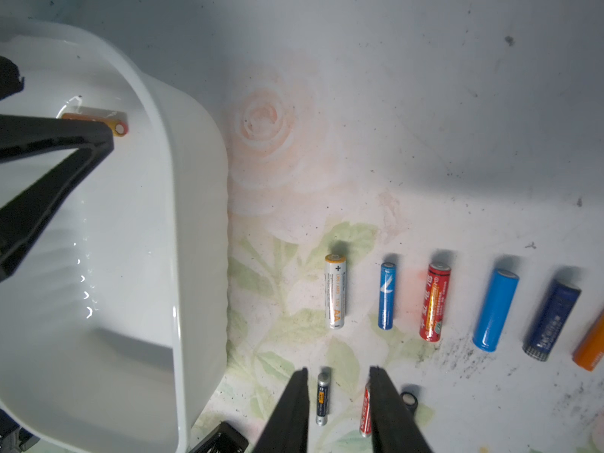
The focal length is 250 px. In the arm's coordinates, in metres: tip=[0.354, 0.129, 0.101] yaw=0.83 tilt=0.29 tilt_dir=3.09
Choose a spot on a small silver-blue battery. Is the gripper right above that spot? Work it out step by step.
Small silver-blue battery: pixel (388, 268)
Where the gripper would land: (357, 278)
Gap right in the image ≈ 0.020 m
Gap up in the image ≈ 0.012 m
Image right, in the arm's axes = (cos(yaw), sin(yaw)) = (cos(0.83), sin(0.83)) = (0.675, 0.738)
Image up, in the arm's axes = (-sin(yaw), cos(yaw)) = (-0.738, 0.675)
Move = gap right · image right + gap up · image up = 0.020 · (0.675, 0.738) + 0.012 · (-0.738, 0.675) = (0.005, 0.023) m
Goal = tip + move = (0.354, 0.129) + (0.005, 0.023) = (0.359, 0.152) m
Length of the move = √(0.005² + 0.023²) = 0.024 m
Lined up (within 0.02 m)? 0.024 ≥ 0.02, so no
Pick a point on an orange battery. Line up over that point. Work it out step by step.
Orange battery: pixel (599, 338)
Where the gripper would land: (357, 278)
Gap right in the image ≈ 0.148 m
Gap up in the image ≈ -0.022 m
Image right, in the arm's axes = (cos(yaw), sin(yaw)) = (cos(0.83), sin(0.83)) = (0.675, 0.738)
Image up, in the arm's axes = (-sin(yaw), cos(yaw)) = (-0.738, 0.675)
Move = gap right · image right + gap up · image up = 0.148 · (0.675, 0.738) + (-0.022) · (-0.738, 0.675) = (0.116, 0.094) m
Goal = tip + move = (0.354, 0.129) + (0.116, 0.094) = (0.470, 0.223) m
Length of the move = √(0.116² + 0.094²) = 0.149 m
Lined up to begin with (within 0.02 m)? 0.149 ≥ 0.02, so no
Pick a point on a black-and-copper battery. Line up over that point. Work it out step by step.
Black-and-copper battery: pixel (322, 379)
Where the gripper would land: (357, 278)
Gap right in the image ≈ -0.025 m
Gap up in the image ≈ -0.081 m
Image right, in the arm's axes = (cos(yaw), sin(yaw)) = (cos(0.83), sin(0.83)) = (0.675, 0.738)
Image up, in the arm's axes = (-sin(yaw), cos(yaw)) = (-0.738, 0.675)
Move = gap right · image right + gap up · image up = -0.025 · (0.675, 0.738) + (-0.081) · (-0.738, 0.675) = (0.043, -0.073) m
Goal = tip + move = (0.354, 0.129) + (0.043, -0.073) = (0.397, 0.056) m
Length of the move = √(0.043² + (-0.073)²) = 0.085 m
Lined up to begin with (within 0.02 m)? 0.085 ≥ 0.02, so no
